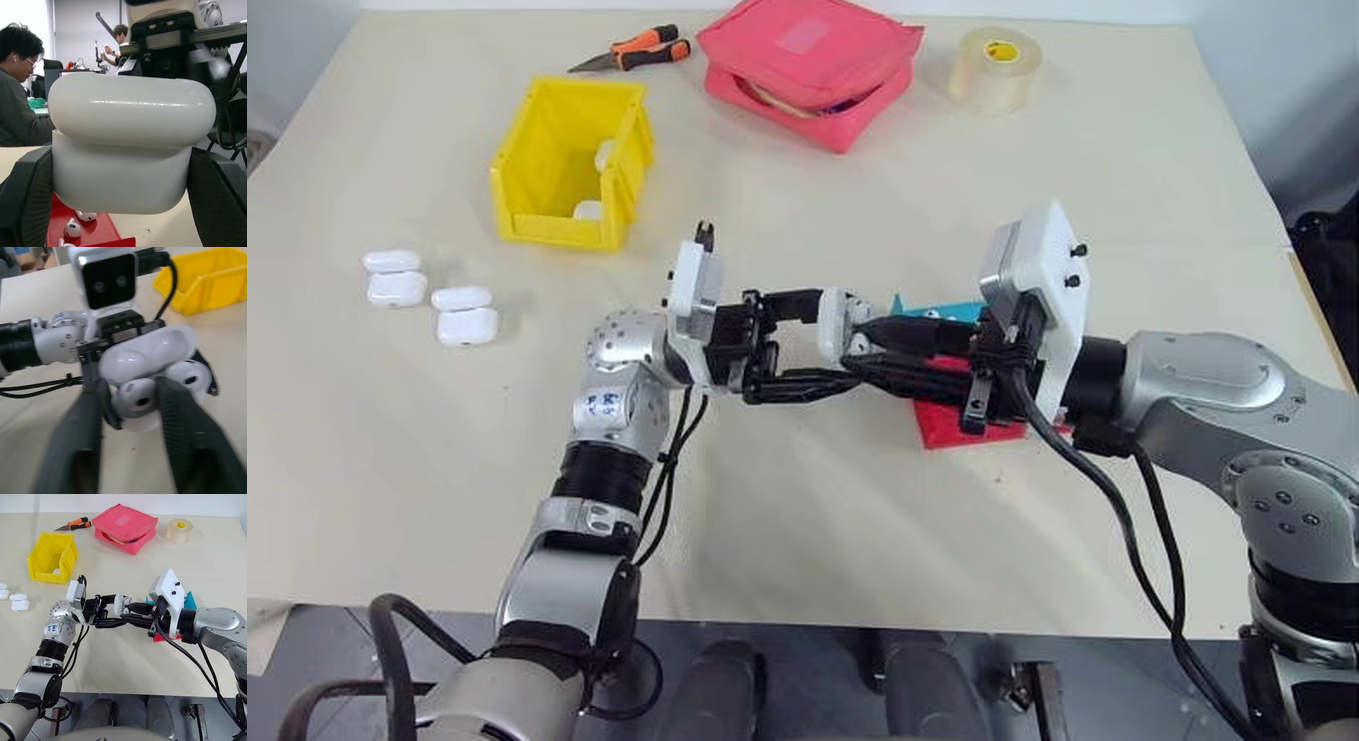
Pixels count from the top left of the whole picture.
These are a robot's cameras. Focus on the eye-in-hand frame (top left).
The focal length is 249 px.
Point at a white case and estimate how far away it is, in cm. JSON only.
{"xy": [131, 144], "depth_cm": 8.3}
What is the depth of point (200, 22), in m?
0.160
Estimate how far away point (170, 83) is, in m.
0.083
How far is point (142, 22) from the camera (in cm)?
15.9
